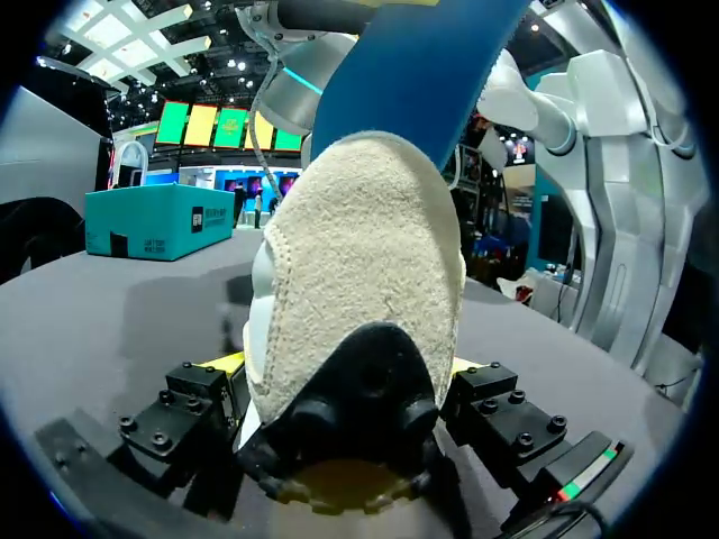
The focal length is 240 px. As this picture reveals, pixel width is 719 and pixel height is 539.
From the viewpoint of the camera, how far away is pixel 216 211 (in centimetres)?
52.2

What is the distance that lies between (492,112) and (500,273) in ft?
9.208

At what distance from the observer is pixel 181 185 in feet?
1.081

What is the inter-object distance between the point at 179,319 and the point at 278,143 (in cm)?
549.7

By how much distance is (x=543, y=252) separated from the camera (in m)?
1.018

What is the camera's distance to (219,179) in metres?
4.315

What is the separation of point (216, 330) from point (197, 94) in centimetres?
665.1

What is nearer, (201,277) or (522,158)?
(201,277)

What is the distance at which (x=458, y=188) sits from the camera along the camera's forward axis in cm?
241.3

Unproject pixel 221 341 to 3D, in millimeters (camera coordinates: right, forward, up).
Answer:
(-102, 160, -57)

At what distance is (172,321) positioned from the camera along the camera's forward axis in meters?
0.167

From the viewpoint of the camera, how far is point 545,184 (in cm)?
150.8

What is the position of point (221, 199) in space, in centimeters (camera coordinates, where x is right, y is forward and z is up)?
(-34.7, 54.6, 18.5)

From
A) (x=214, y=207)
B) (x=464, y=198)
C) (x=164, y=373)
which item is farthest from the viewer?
(x=464, y=198)

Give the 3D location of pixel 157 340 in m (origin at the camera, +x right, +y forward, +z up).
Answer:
(-0.153, 0.134, -0.057)

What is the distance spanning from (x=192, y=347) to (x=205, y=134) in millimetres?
6096

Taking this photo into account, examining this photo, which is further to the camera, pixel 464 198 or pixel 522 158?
pixel 522 158

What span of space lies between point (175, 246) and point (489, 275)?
10.279 feet

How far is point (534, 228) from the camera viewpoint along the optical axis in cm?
174.7

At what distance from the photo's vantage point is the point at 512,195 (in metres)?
2.805

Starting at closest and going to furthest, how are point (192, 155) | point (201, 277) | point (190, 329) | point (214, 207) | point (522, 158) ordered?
point (190, 329) < point (201, 277) < point (214, 207) < point (522, 158) < point (192, 155)

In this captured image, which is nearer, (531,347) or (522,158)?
(531,347)

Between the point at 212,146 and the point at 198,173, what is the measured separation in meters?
0.717
